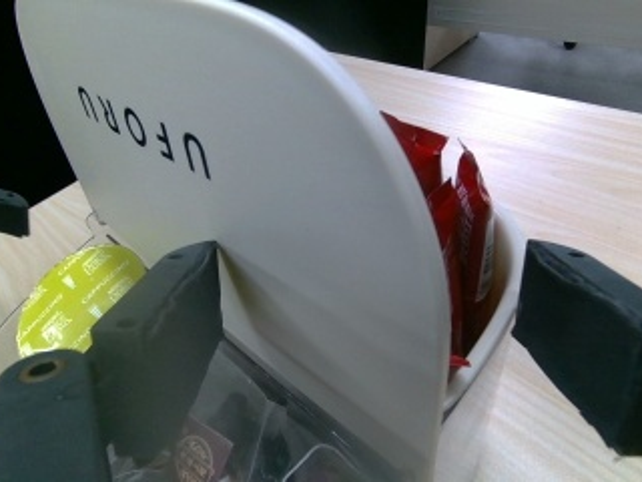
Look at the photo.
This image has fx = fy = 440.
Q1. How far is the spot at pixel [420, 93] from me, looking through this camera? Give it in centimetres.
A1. 46.5 cm.

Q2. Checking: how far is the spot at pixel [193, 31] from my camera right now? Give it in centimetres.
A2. 7.0 cm.

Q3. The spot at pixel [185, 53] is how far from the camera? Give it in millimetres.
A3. 75 mm.

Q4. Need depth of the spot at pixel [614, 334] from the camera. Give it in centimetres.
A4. 6.8 cm.

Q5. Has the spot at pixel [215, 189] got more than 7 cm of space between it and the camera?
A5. Yes.

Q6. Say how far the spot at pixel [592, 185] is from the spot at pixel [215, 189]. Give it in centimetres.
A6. 31.8 cm.

